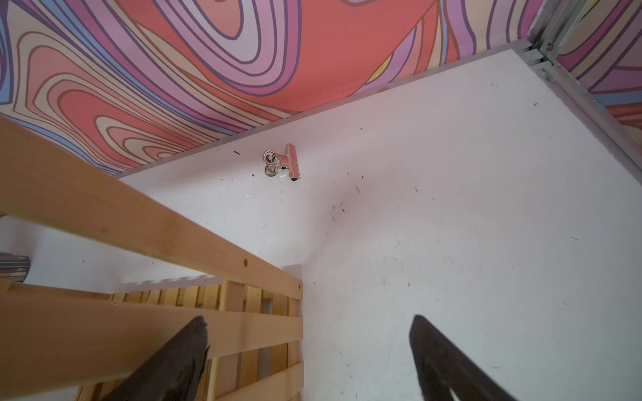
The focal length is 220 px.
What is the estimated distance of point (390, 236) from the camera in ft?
0.92

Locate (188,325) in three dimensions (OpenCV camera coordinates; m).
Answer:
(-0.046, 0.044, 0.085)

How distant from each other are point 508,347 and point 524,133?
23.9 centimetres

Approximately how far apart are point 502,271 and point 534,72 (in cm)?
28.0

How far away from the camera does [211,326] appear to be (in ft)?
0.39

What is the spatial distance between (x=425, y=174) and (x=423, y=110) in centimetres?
11.0

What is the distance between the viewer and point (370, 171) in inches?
12.79

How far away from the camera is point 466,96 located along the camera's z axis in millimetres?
333

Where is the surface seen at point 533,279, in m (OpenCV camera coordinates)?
(0.223, 0.074, 0.224)

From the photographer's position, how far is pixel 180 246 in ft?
0.36

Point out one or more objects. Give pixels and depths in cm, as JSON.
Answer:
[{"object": "white table", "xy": [452, 208], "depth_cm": 27.3}]

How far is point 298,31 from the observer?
0.34 meters

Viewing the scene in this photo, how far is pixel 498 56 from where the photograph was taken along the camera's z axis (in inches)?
13.66

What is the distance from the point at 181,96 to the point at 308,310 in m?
0.39

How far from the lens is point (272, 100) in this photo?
0.42 metres

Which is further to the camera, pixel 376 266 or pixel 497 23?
pixel 497 23

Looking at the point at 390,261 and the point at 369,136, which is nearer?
the point at 390,261
